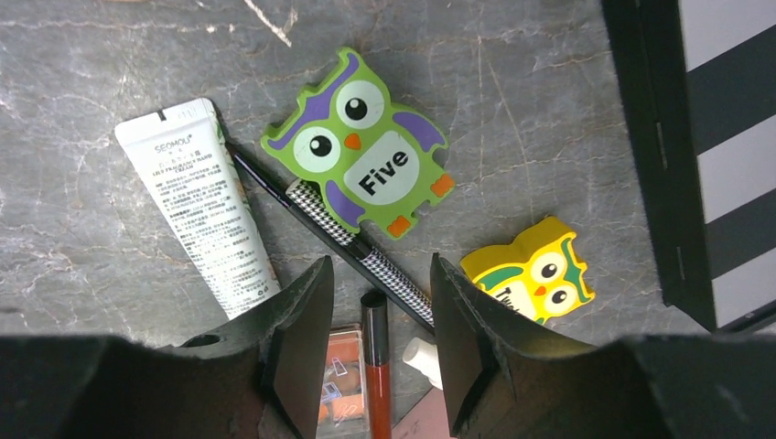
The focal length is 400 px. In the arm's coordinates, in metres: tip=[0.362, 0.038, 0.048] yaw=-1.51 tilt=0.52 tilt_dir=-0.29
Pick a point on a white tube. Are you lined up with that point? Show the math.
White tube: at (170, 141)
Going straight down, the gripper lands at: (366, 224)
Error right in the picture: about -0.075 m
Error up in the picture: about 0.044 m
Picture right, in the arm's axes = (cos(yaw), sin(yaw)) = (cos(-1.51), sin(-1.51)) = (0.061, -0.998)
Picture up, in the arm's axes = (-sin(yaw), cos(yaw)) = (0.998, 0.061)
Move = error right * picture right + error up * picture up = -0.075 * (0.061, -0.998) + 0.044 * (0.998, 0.061) = (0.039, 0.078) m
Goal = tip + move = (0.362, 0.038) + (0.039, 0.078) = (0.401, 0.116) m
Length of the move = sqrt(0.039^2 + 0.078^2) = 0.087 m
Lined up (within 0.02 m)? 0.087 >= 0.02, so no
